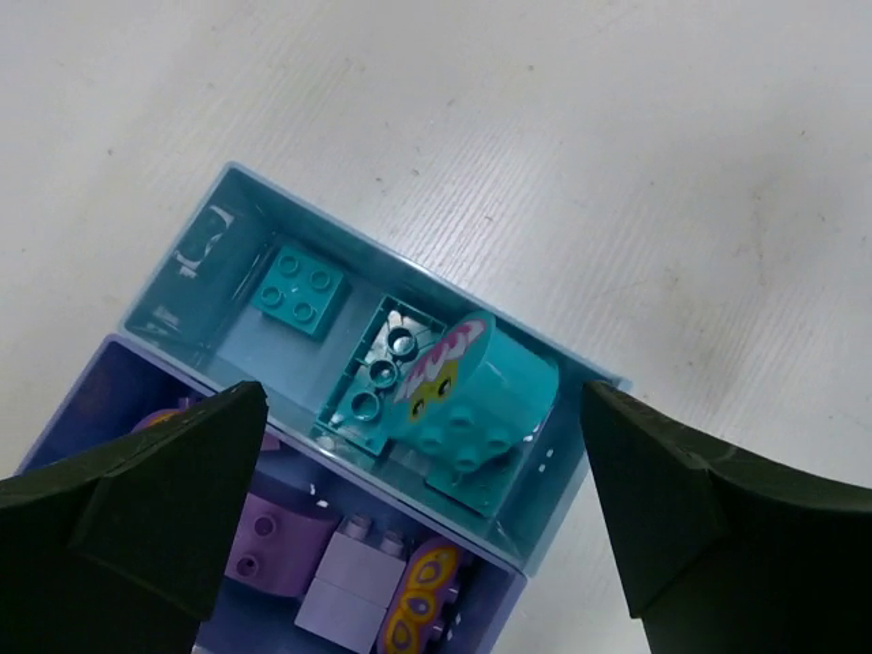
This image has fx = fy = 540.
- If the robot picked up the studded teal brick at [371, 382], which horizontal direction would it need to carry it to reach the light blue bin at [198, 266]?
a: right b: left
- b
- Would the flat teal square plate at [303, 286] be too wide for fingers opened to 20 millimetres?
a: Yes b: No
- a
- With respect to the picture, does the studded teal brick at [371, 382] head down or up to reach the light blue bin at [198, 266]?
a: down b: up
- b
